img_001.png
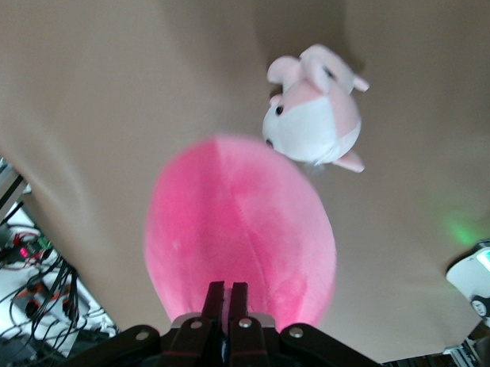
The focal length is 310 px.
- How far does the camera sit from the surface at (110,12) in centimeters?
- 38.7 centimetres.
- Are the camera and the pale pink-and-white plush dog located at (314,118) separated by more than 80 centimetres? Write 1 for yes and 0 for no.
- 0
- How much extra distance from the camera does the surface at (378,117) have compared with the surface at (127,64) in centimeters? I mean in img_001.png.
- 9.3 centimetres.
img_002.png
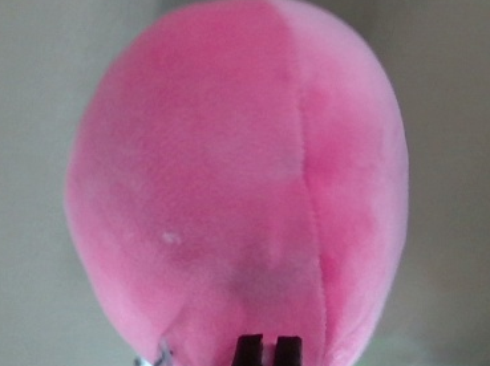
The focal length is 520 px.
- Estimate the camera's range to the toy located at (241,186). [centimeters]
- 19.3 centimetres.
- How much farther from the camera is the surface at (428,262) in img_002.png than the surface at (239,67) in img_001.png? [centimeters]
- 25.1 centimetres.
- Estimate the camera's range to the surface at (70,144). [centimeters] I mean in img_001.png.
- 49.3 centimetres.
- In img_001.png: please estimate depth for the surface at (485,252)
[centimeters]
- 75.9 centimetres.
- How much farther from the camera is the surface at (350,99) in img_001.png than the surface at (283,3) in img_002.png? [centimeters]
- 12.1 centimetres.
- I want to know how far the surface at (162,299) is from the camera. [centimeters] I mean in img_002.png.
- 18.6 centimetres.
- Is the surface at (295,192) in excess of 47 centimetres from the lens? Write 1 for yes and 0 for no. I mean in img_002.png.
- 0
